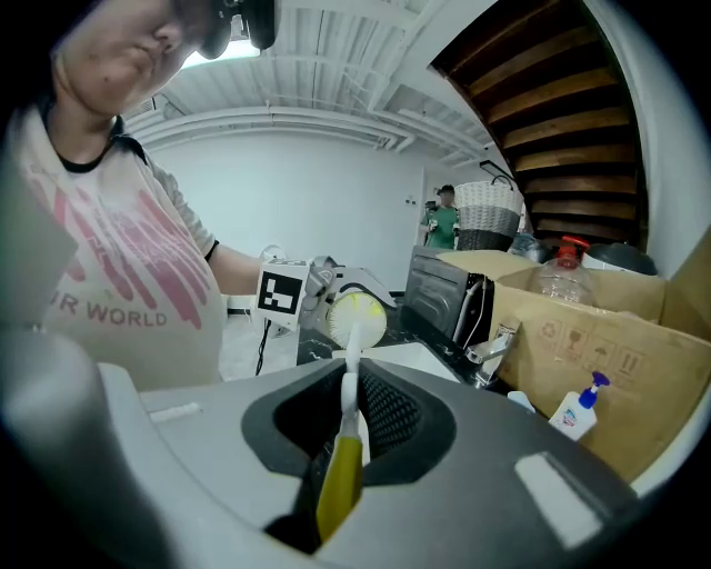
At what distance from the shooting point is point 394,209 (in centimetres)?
221.8

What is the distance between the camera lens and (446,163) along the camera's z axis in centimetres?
218.9

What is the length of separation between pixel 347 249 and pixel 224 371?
75.91 inches

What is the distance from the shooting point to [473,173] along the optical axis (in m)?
2.275

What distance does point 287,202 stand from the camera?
1.916 meters

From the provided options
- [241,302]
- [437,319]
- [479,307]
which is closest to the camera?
[479,307]

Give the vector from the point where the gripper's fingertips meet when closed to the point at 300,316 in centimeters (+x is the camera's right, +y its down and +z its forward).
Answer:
(-7.4, 0.4, 12.4)

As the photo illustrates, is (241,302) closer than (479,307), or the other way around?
(479,307)

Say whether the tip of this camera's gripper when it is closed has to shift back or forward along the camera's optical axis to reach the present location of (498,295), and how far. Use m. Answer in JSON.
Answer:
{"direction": "forward", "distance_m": 0.258}

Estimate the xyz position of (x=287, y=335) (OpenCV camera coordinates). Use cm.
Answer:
(-81.7, 68.6, 182.9)

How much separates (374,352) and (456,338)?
0.515m

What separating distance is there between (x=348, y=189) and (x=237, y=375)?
2.374 meters

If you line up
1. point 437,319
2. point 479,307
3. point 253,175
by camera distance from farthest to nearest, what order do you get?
point 253,175, point 437,319, point 479,307

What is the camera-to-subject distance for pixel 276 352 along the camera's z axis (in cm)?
153.7

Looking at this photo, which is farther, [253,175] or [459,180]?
[459,180]

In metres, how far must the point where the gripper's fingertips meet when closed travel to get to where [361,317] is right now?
0.111

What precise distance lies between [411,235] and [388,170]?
3.203 feet

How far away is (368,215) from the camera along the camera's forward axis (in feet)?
7.105

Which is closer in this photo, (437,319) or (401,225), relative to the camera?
(437,319)

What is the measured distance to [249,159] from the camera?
1662mm

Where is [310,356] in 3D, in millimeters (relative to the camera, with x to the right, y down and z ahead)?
(-119, 204, 399)

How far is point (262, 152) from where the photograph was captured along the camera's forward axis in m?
1.680

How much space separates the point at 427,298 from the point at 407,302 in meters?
0.211

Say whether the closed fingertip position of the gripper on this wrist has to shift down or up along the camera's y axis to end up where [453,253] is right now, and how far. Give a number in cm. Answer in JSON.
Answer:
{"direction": "up", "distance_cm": 14.4}

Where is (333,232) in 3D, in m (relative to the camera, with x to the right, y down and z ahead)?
(-0.296, -0.576, 2.129)

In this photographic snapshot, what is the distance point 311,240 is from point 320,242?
0.388 feet

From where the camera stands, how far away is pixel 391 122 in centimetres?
154.6
